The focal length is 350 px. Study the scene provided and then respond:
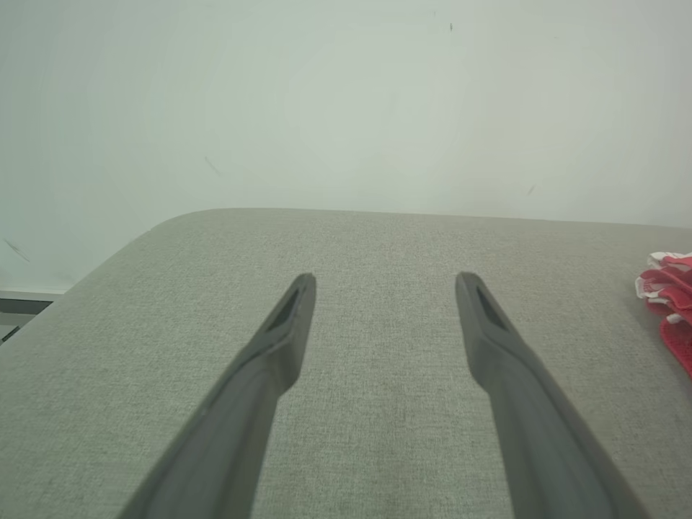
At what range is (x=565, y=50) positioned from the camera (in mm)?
521

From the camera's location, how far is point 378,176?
0.641m

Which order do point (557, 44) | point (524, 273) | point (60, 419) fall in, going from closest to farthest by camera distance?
point (60, 419)
point (524, 273)
point (557, 44)

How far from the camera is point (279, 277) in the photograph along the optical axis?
1.122ft

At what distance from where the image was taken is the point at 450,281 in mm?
321

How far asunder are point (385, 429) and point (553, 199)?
603mm

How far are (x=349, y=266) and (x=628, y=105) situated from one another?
58.1 centimetres

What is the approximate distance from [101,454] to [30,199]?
0.741m

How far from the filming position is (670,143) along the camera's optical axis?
56.1 cm

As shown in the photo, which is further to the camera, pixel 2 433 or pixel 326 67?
pixel 326 67

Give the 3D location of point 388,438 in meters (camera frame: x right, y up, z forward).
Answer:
(0.026, -0.107, 0.201)

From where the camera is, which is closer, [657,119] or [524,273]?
[524,273]

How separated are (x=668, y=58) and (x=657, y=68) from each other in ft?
0.069

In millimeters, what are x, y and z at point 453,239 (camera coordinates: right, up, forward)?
(127, 23, 400)

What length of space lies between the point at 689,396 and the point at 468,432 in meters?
0.164

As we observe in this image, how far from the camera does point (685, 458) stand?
6.89 inches

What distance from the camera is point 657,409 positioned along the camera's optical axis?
201 millimetres

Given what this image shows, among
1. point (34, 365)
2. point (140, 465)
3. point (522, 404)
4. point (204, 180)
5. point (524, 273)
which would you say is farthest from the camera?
point (204, 180)

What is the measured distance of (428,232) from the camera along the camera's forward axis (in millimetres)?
421

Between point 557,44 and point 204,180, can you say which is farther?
point 204,180

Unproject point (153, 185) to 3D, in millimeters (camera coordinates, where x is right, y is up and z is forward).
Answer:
(-359, 138, 688)

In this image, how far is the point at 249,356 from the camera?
0.257ft
